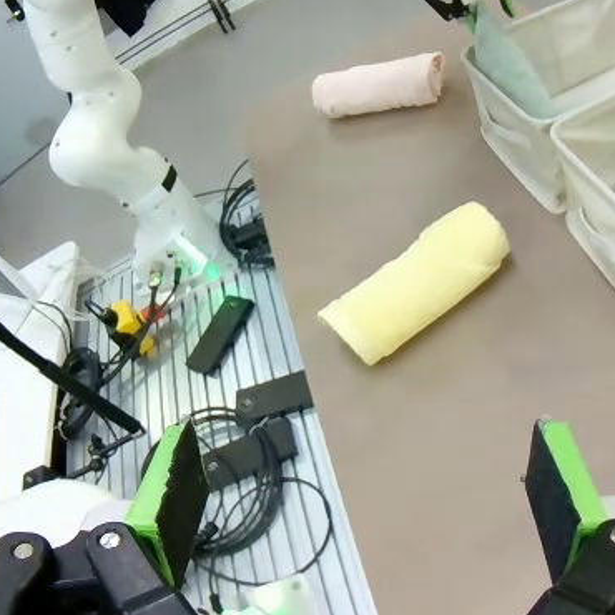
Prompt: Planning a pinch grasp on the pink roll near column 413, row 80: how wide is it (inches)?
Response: 3.1

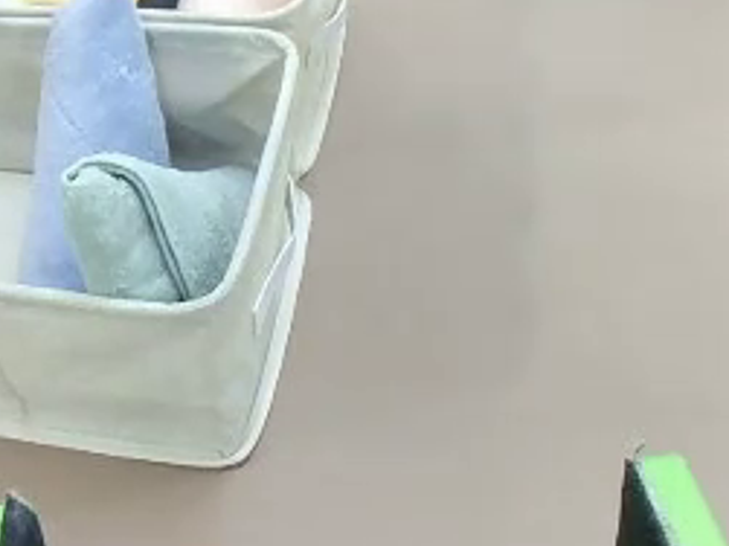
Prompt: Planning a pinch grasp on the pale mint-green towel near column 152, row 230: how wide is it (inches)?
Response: 2.6

